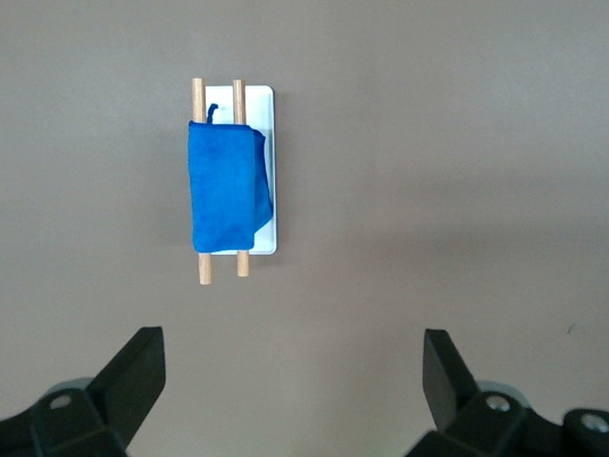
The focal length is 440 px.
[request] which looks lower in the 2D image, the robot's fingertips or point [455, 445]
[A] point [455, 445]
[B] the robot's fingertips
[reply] [A]
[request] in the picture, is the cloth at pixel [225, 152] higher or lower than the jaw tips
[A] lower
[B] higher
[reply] [B]
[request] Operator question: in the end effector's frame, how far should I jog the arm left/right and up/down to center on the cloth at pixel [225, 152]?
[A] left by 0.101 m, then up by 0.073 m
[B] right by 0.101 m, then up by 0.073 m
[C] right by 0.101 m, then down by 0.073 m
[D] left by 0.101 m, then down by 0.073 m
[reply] [A]
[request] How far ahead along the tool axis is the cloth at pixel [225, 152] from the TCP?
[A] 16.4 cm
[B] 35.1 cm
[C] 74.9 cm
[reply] [B]
